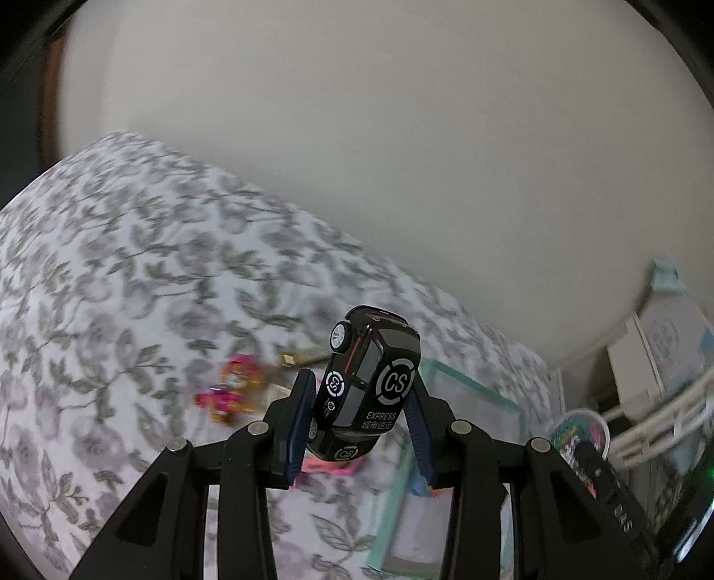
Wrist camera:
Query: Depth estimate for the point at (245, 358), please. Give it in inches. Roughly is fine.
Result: about 10 inches
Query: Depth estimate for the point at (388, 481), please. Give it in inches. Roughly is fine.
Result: about 11 inches
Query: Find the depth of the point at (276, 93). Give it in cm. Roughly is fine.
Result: about 35 centimetres
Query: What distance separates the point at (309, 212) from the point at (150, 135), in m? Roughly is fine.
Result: about 0.48 metres
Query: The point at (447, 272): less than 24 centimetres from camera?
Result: no
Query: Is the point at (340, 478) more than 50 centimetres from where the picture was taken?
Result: no
